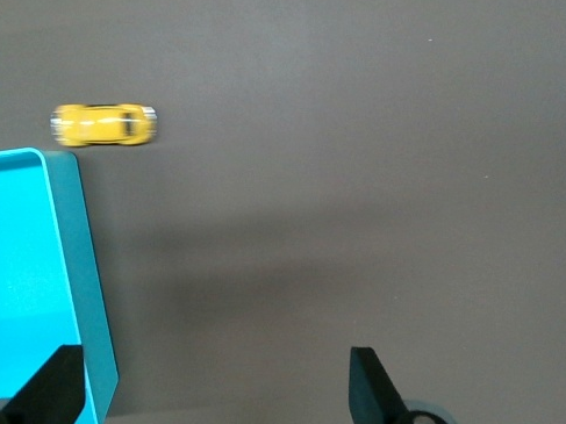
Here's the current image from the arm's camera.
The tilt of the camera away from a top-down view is 12°.
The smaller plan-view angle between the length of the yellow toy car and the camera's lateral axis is 1°.
